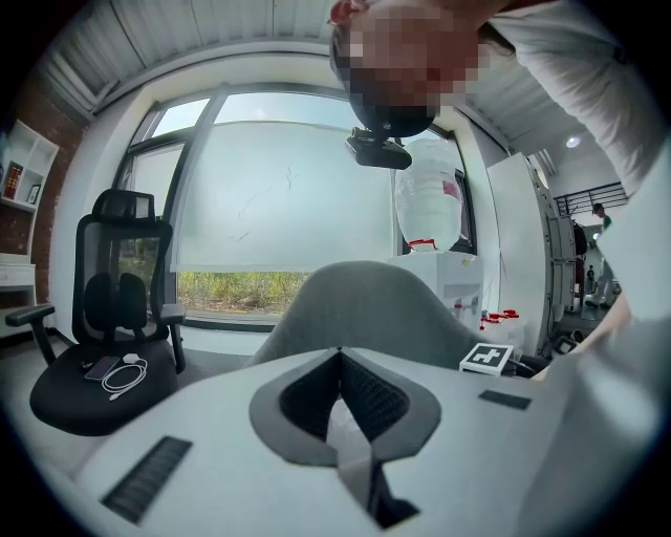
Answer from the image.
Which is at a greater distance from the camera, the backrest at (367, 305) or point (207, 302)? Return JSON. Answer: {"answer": "point (207, 302)"}
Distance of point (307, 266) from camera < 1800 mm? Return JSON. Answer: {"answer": true}
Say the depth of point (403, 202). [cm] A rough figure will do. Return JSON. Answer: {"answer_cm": 58}
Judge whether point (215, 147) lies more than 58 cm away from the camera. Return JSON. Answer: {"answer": true}
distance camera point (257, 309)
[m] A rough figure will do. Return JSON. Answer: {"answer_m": 0.98}
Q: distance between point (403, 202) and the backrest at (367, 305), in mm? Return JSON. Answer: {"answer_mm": 487}
